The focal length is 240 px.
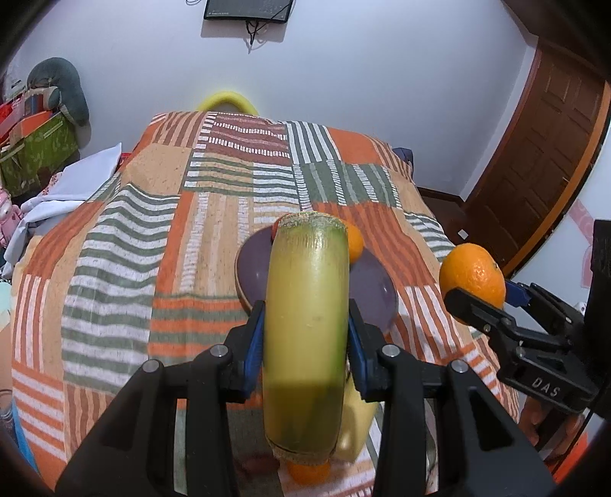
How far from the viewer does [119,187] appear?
274 millimetres

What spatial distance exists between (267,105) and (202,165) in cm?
94.8

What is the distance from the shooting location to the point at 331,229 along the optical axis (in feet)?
0.336

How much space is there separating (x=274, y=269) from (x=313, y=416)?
0.215ft

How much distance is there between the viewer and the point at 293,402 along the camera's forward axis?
7.9 cm

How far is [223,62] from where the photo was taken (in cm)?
84.2

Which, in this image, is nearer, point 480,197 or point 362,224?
point 362,224

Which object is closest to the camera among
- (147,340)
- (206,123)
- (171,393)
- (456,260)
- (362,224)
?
(171,393)

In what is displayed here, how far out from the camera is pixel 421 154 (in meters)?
1.507

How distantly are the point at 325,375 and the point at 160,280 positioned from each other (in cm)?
21.2

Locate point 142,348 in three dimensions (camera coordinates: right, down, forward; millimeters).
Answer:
(-154, 96, 165)

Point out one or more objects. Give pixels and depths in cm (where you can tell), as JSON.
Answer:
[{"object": "wooden door", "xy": [542, 161]}, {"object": "yellow-green cane stalk", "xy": [307, 306], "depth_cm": 8.9}]

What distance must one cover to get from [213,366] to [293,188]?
0.370 metres

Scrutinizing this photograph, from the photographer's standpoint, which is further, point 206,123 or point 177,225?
point 206,123

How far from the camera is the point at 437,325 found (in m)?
0.270

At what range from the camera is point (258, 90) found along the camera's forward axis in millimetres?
1009

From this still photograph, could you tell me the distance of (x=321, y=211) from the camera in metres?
0.378

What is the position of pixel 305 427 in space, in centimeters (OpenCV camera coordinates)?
(0.0, 7.5, 7.6)
